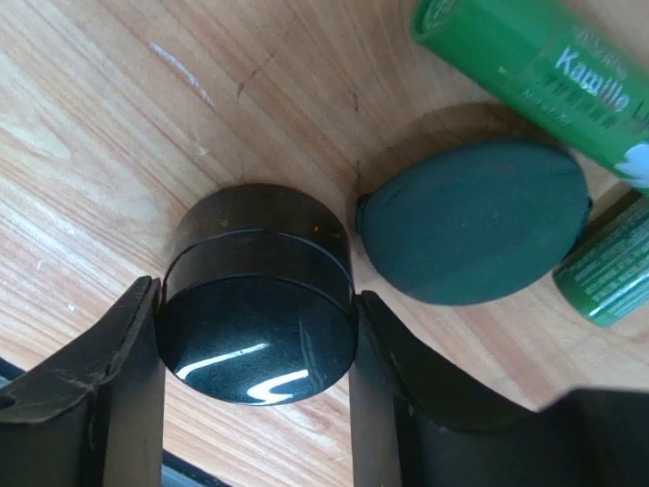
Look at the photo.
If the robot clears objects from right to left in the image, which does it pick first, the dark green oval compact at [474, 223] or the glossy black round jar at [257, 315]? the dark green oval compact
To keep the glossy black round jar at [257, 315] from colliding with the dark green oval compact at [474, 223], which sideways direction in the image should it not be moved, right or left? right
